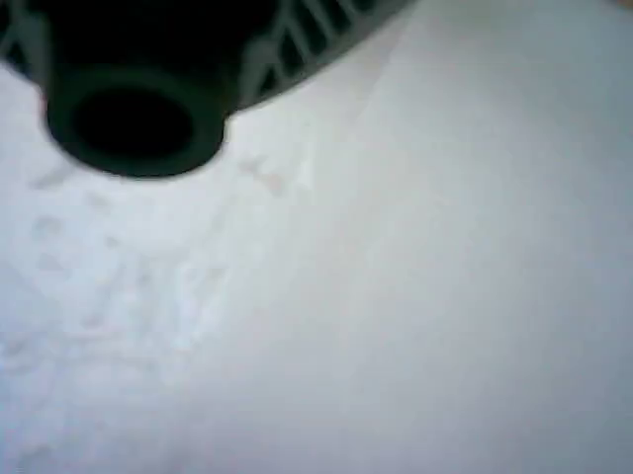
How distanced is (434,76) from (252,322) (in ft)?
0.475

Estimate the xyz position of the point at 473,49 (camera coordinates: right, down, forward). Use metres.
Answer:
(0.061, -0.078, 0.185)

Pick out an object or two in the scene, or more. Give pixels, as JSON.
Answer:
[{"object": "black sleeve", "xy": [134, 127]}]

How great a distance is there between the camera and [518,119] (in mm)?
195

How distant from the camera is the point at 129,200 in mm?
205

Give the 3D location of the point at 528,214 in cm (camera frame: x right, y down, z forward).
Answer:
(9.5, -1.1, 21.0)

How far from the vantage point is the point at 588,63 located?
18.7 cm

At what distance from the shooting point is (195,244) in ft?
0.699

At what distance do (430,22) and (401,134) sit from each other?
46 millimetres

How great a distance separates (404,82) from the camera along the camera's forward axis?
0.622 ft

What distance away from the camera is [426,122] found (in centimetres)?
19.5

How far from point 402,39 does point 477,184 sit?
7.2 centimetres

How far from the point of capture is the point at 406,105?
0.193m

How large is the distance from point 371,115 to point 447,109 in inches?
1.30

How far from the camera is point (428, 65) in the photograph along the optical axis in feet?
0.614
